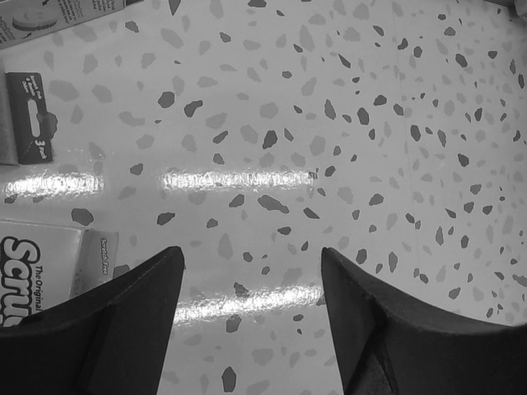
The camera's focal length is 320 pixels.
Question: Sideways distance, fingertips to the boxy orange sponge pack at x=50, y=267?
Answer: left: 124 mm

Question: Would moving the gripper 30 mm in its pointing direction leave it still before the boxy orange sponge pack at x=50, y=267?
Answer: nope

